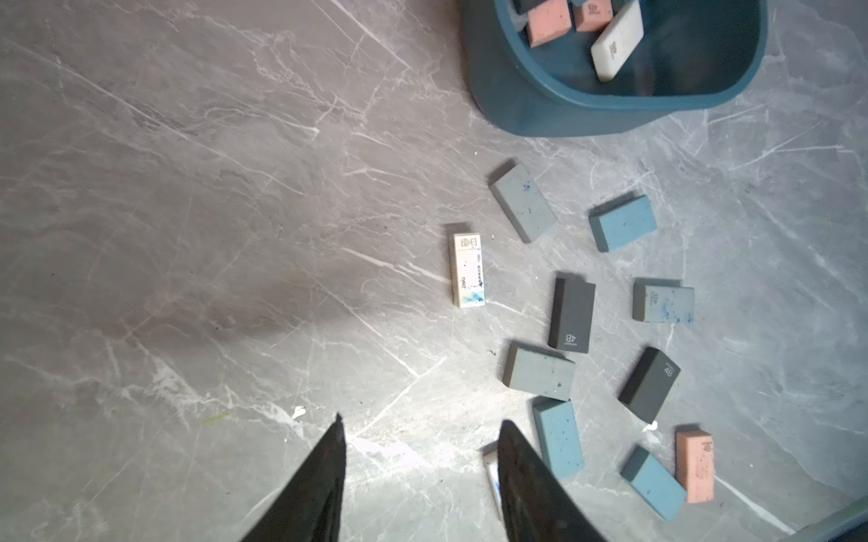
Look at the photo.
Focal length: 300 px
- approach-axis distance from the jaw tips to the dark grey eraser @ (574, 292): 11 centimetres
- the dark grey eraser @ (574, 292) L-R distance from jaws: right by 10 centimetres
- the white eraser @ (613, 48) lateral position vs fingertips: right by 13 centimetres
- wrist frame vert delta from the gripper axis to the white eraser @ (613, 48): up by 12 centimetres
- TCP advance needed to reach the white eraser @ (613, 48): 18 centimetres
